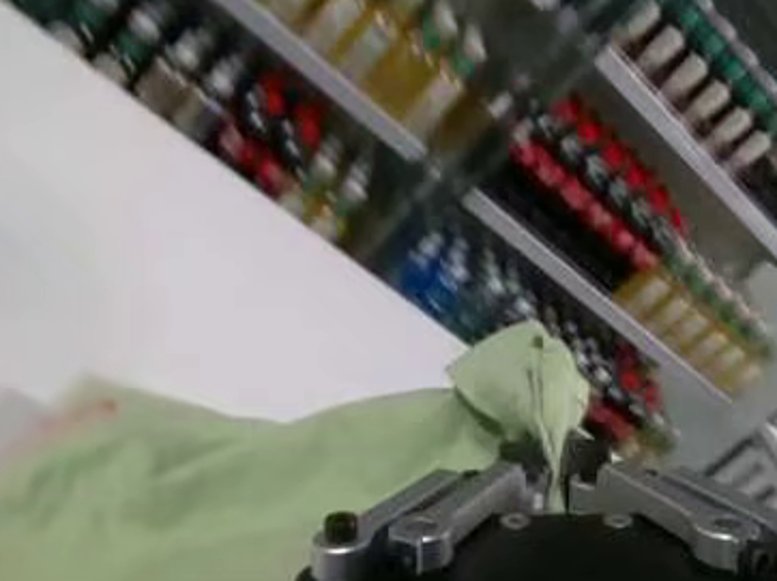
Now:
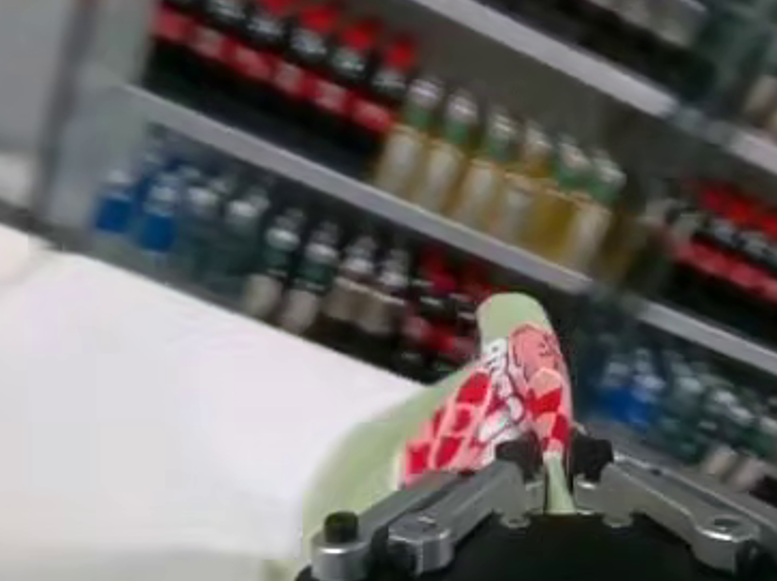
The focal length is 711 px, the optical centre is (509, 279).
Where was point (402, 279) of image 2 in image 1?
[231, 88]
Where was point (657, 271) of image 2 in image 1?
[491, 162]
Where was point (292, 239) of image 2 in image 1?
[113, 0]
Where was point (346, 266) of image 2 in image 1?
[171, 52]
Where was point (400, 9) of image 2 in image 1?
out of view
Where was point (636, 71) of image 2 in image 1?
out of view
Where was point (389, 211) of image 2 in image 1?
[235, 7]
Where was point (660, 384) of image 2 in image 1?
[466, 276]
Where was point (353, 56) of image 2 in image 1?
out of view
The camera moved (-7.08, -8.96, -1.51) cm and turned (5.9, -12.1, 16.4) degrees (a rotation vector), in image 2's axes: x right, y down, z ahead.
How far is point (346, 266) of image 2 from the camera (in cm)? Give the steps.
Match in image 1: (171, 52)
Lens distortion: small
Corrected for the turn = (171, 52) rotated by (-5.9, 12.1, -16.4) degrees = (309, 217)
Disparity in y = 217 - 266 = -49 px
Pixels from centre = 217 - 279 = -62 px
Depth = (focal length * move down - pixels from centre * move ahead) / disparity = (711 * (-8.96) - (-62) * (-1.51)) / (-49) = (-6370.56 - 93.62) / (-49) = -6464.18 / (-49) = 131.9 cm
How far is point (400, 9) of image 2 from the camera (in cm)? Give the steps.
Match in image 1: out of view, so can't triangulate
Depth ~ 143.7 cm
